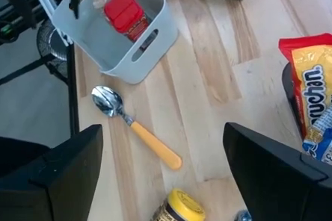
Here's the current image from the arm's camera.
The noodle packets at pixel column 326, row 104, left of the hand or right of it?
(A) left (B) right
B
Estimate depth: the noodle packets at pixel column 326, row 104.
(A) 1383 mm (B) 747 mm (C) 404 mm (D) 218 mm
D
